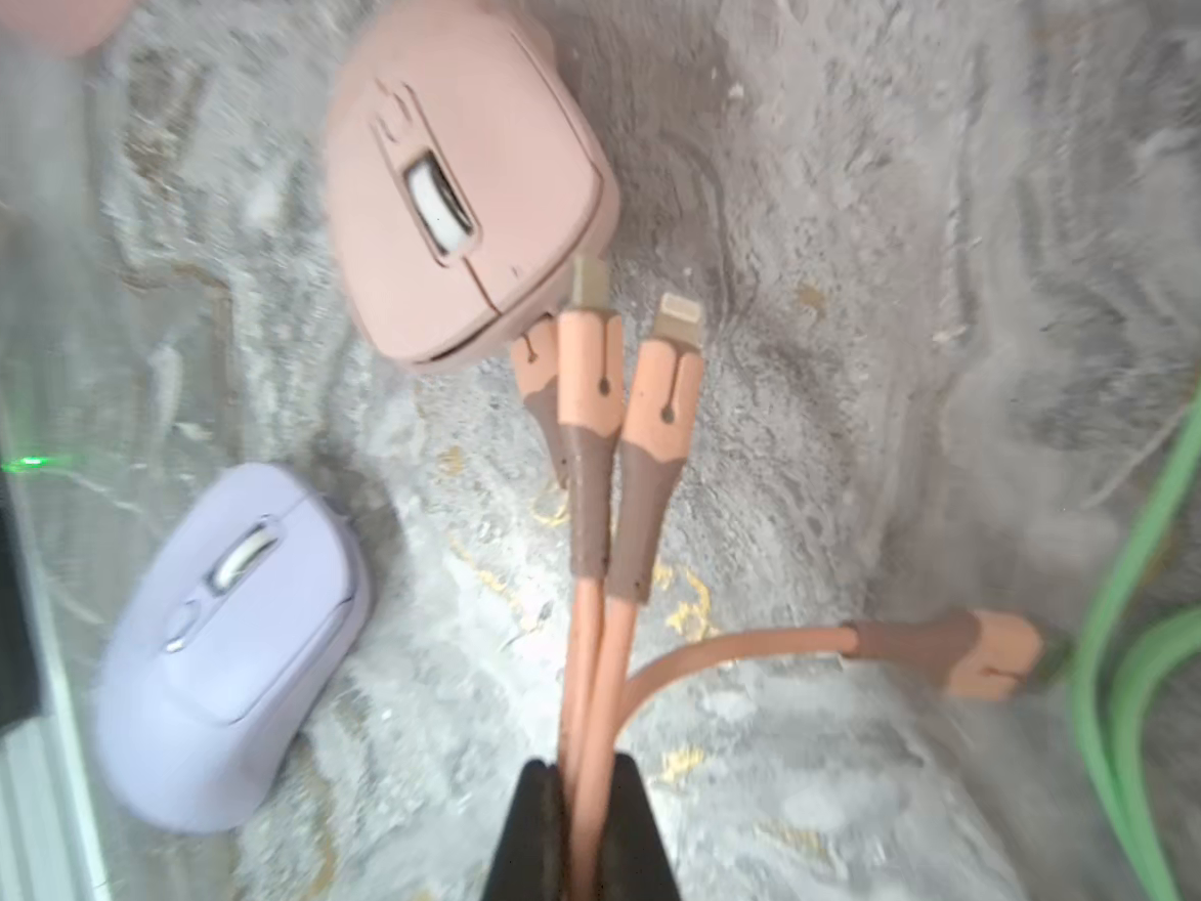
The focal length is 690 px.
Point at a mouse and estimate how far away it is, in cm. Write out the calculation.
Location: (243, 621)
Edge pixels: (132, 813), (314, 492)
Size in pixels = √((314 - 132)² + (813 - 492)²) = 369 px
Real size ≈ 9.7 cm
Depth = focal length · real size / size in pixels = 690 · 9.7 / 369 = 18.1 cm
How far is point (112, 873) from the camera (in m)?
0.230
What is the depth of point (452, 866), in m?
0.178
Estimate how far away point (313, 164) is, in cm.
21.4
